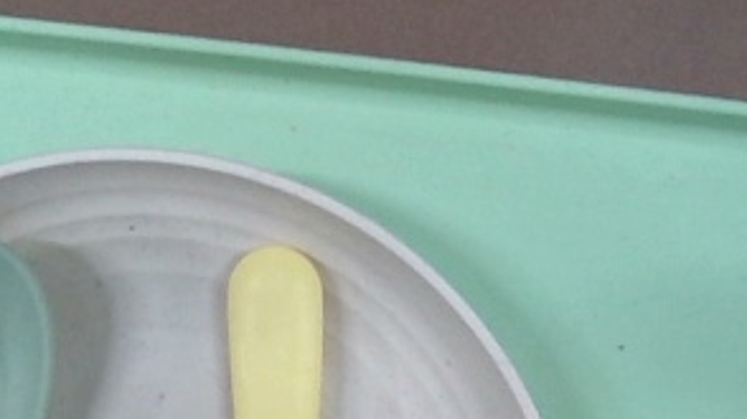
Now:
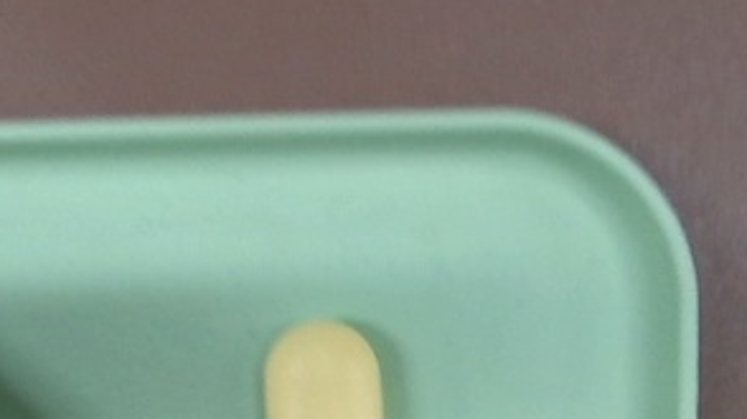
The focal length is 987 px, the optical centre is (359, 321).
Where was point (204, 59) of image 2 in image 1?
[730, 57]
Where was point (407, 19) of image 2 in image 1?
out of view
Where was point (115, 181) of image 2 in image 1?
[644, 147]
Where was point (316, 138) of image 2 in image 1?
out of view
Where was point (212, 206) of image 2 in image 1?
[723, 180]
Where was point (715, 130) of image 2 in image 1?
out of view
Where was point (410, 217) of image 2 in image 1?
out of view
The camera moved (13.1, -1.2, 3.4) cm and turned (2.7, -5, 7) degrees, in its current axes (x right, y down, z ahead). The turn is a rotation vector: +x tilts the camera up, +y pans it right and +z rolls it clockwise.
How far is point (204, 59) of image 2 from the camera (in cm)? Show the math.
Match in image 1: (730, 57)
Lens distortion: small
Corrected for the turn = (730, 57) rotated by (-2.7, 5, -7) degrees = (793, 48)
Parallax in x = 793 - 204 = 589 px
Pixels from centre = 793 - 359 = 434 px
Depth = (focal length * move right - pixels from centre * move ahead) / parallax = (987 * 13.1 - 434 * 3.4) / 589 = (12929.7 - 1475.6) / 589 = 11454.1 / 589 = 19.4 cm
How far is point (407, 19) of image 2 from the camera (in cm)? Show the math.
Match in image 1: out of view, so can't triangulate
Depth by eye ~ 18.8 cm
